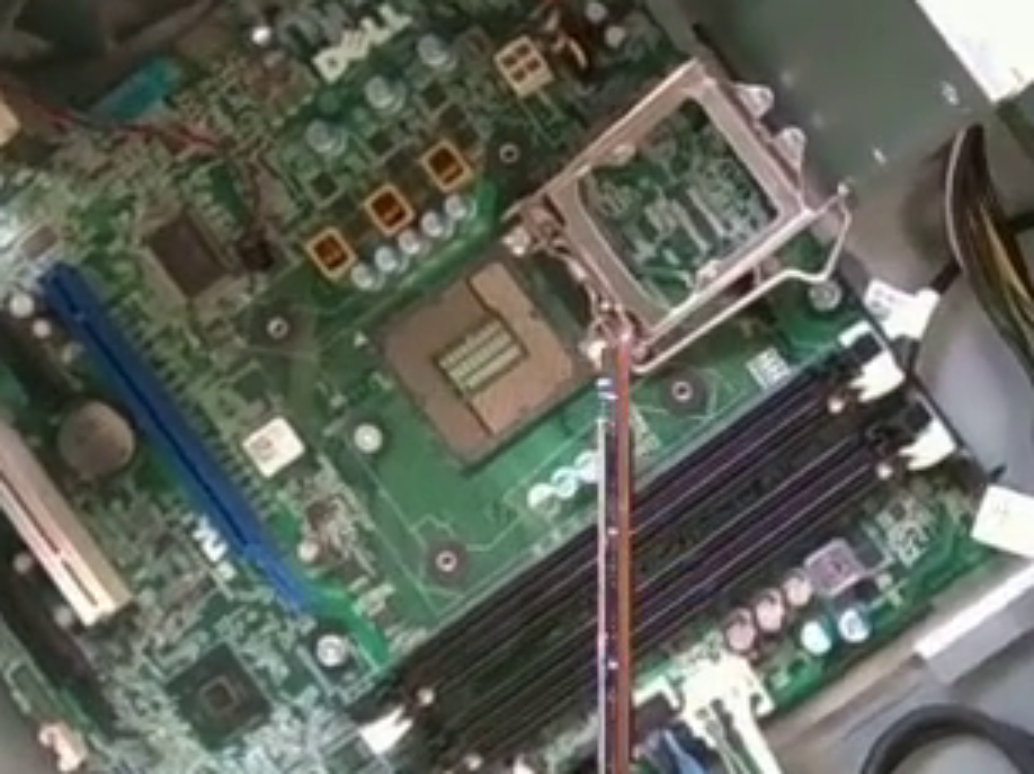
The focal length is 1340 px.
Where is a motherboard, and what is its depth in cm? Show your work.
Position in the image: (201, 380)
Endpoints: (2, 674), (781, 168)
Size in pixels = √((781 - 2)² + (674 - 168)²) = 929 px
Physical size ≈ 24.3 cm
Depth = focal length · physical size / size in pixels = 1340 · 24.3 / 929 = 35.1 cm
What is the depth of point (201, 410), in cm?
35.2
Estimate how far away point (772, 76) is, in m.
0.30
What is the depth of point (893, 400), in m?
0.33
